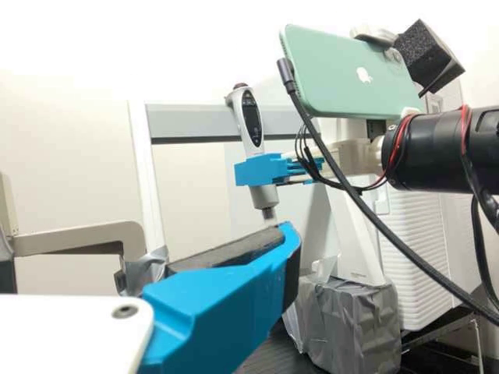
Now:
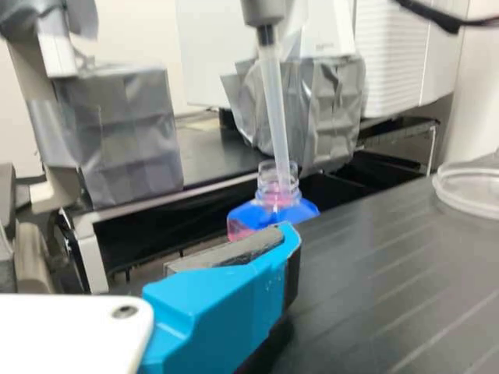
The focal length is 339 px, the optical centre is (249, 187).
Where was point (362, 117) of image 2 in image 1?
[401, 329]
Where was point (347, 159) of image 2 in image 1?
[395, 371]
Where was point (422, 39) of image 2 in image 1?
[442, 254]
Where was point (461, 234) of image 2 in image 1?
out of view
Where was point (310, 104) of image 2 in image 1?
[354, 329]
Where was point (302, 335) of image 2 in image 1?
out of view
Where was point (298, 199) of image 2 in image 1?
out of view
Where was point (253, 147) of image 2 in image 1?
[303, 353]
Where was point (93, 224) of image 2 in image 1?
out of view
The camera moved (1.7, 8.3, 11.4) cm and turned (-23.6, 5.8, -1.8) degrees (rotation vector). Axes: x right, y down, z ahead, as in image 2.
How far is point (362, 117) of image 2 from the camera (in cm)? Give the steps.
Same point in image 1: (401, 329)
Lens distortion: small
With the camera's turn undone = (401, 329) rotated by (23.6, -5.8, 1.8) degrees = (349, 183)
Disparity in y = 183 − 117 = 66 px
Pixels from centre = 183 − 187 = -4 px
Depth = (focal length × move down − pixels from centre × move ahead) ÷ disparity = (339 × 8.3 − (-4) × 11.4) ÷ 66 = (2813.7 − (-45.6)) ÷ 66 = 2859.3 ÷ 66 = 43.3 cm
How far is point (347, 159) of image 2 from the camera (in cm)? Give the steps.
Same point in image 1: (395, 371)
Lens distortion: small
With the camera's turn undone = (395, 371) rotated by (23.6, -5.8, 1.8) degrees = (338, 216)
Disparity in y = 216 − 159 = 57 px
Pixels from centre = 216 − 187 = 29 px
Depth = (focal length × move down − pixels from centre × move ahead) ÷ disparity = (339 × 8.3 − 29 × 11.4) ÷ 57 = (2813.7 − 330.6) ÷ 57 = 2483.1 ÷ 57 = 43.6 cm
